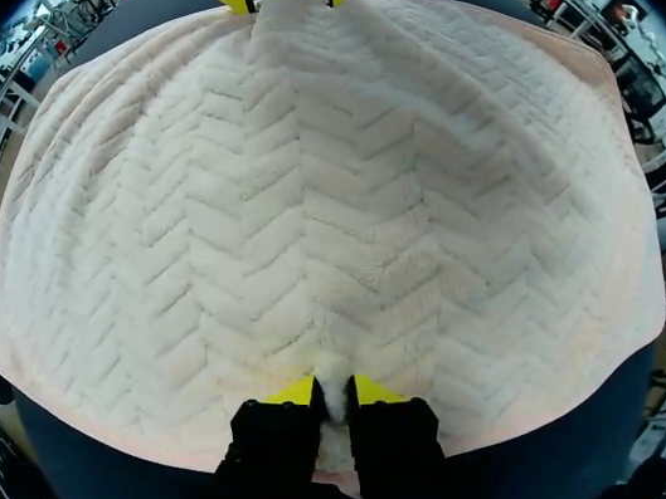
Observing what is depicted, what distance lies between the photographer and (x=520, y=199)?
111 millimetres

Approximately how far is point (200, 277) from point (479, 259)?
0.388 feet

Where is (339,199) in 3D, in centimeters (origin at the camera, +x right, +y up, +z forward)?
(0.3, 2.0, 10.6)

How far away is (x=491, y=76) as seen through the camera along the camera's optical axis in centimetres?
12.7

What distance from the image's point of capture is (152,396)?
91 mm

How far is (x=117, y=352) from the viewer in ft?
0.30

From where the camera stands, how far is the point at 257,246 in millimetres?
102

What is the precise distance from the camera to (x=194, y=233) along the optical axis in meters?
0.10

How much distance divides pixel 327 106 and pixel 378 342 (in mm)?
107

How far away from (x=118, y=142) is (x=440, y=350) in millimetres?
201

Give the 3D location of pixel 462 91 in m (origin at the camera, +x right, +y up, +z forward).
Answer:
(0.073, 0.093, 0.120)

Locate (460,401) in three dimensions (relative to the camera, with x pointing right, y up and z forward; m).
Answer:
(0.056, -0.065, 0.093)

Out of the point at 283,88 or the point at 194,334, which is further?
the point at 283,88

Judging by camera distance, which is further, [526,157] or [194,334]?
[526,157]

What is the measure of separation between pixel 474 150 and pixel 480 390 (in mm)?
114

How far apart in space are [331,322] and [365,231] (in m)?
0.04

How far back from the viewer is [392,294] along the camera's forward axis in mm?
100

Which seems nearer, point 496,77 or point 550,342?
point 550,342

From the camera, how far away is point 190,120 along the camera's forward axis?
114mm

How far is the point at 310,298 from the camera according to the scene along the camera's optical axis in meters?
0.10

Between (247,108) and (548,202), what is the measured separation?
16.7cm
